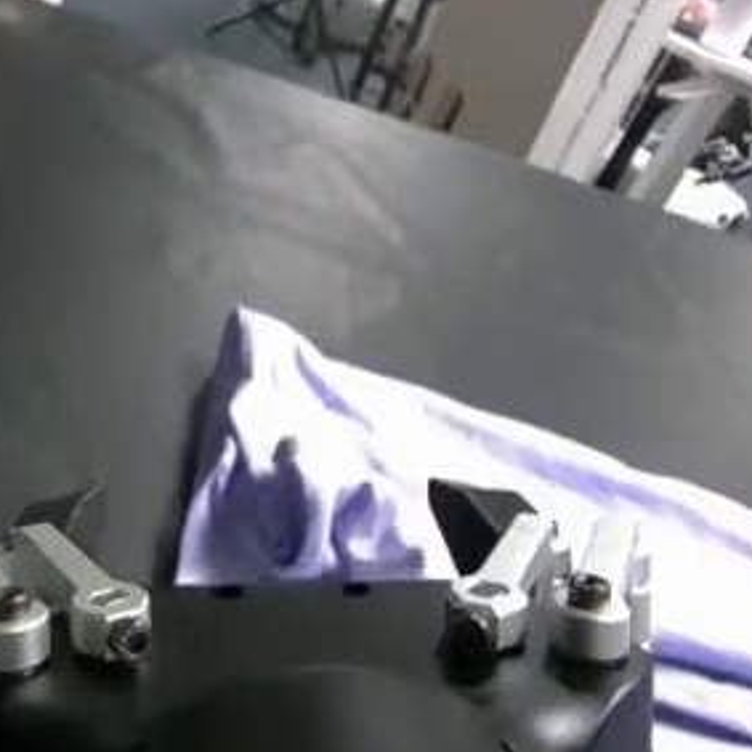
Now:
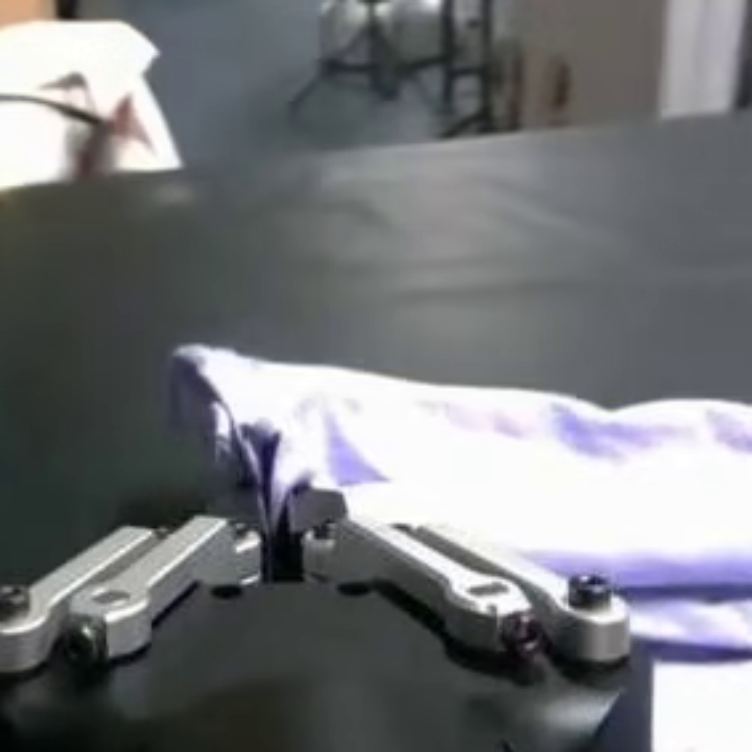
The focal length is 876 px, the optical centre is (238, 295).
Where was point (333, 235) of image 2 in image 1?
[142, 117]
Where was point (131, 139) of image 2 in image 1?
out of view
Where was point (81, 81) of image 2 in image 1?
out of view
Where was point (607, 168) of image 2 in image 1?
[426, 171]
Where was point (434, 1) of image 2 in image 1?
out of view
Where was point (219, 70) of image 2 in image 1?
out of view
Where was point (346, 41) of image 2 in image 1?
out of view
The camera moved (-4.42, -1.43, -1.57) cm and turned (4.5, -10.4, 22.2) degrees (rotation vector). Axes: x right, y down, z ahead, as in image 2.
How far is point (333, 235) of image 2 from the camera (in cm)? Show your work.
In image 1: (142, 117)
Lens distortion: small
Without the rotation = (142, 117) rotated by (-4.5, 10.4, -22.2) degrees = (252, 206)
Parallax in x = 252 − 333 = -81 px
Pixels from centre = 252 − 238 = 14 px
Depth = (focal length × move right − pixels from centre × move ahead) / parallax = (876 × (-4.42) − 14 × (-1.57)) / (-81) = (-3871.92 − (-21.98)) / (-81) = -3849.94 / (-81) = 47.5 cm
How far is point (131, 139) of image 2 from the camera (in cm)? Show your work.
In image 1: out of view, so can't triangulate
Depth ≈ 116.4 cm
